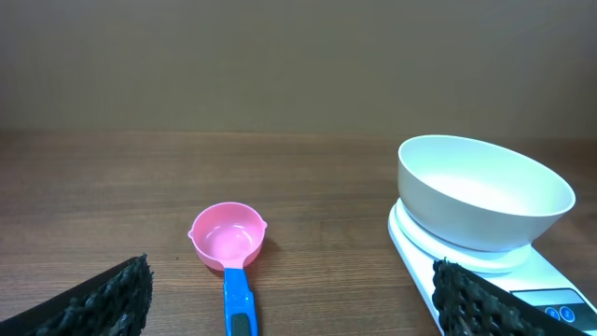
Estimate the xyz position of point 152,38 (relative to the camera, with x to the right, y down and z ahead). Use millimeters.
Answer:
(-252, -224, 517)

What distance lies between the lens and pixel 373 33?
1.782ft

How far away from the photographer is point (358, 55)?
1.842ft

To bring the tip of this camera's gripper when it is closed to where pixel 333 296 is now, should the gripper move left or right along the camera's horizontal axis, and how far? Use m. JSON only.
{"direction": "right", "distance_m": 0.034}

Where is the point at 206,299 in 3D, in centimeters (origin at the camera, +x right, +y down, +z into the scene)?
(-8.6, 12.0, 27.9)

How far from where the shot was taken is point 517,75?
0.608 m

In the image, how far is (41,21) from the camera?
1.602 ft

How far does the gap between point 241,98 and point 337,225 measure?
329 millimetres

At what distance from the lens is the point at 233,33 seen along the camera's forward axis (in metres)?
0.523

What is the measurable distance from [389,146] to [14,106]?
70.7 cm

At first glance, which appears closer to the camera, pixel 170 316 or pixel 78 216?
pixel 170 316

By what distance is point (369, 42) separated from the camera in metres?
0.551

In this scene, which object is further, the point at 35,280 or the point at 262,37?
the point at 262,37

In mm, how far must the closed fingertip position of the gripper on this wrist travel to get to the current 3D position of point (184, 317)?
216

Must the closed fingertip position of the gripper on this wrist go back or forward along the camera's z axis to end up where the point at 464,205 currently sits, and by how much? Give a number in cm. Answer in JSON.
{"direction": "forward", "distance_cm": 16.9}

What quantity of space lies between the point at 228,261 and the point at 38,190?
1.017 feet

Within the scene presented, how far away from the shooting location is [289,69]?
1.848ft

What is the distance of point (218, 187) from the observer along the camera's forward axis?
43.9 centimetres

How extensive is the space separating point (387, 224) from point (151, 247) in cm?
28.2

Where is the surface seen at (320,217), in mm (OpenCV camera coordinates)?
(28, 63, 395)

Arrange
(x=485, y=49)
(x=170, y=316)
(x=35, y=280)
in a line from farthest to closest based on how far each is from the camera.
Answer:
(x=485, y=49) → (x=35, y=280) → (x=170, y=316)

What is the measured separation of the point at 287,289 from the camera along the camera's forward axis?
295 millimetres

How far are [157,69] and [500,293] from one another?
23.55 inches

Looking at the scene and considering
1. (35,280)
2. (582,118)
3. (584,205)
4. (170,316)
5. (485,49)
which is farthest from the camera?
(582,118)

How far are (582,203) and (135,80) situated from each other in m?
0.775

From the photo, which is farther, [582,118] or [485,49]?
[582,118]

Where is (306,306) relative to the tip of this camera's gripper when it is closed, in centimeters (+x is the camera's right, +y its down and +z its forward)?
(0.8, 9.4, 18.5)
